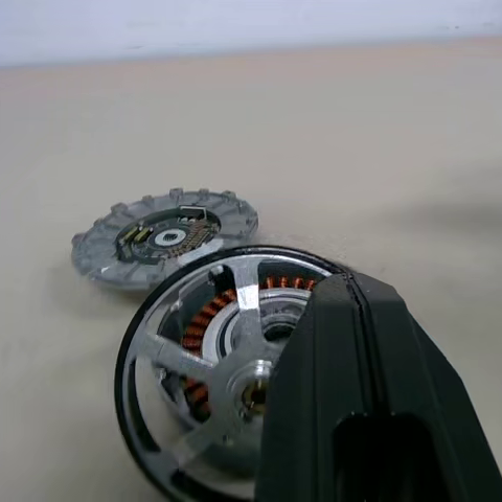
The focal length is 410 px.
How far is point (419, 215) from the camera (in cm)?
27.8
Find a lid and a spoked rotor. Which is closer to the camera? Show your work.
Lid: pixel (166, 235), depth ≈ 21.9 cm
Spoked rotor: pixel (250, 392), depth ≈ 11.3 cm
Comparison: 11.3 < 21.9
Answer: spoked rotor
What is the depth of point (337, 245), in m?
0.251
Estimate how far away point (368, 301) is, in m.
0.076
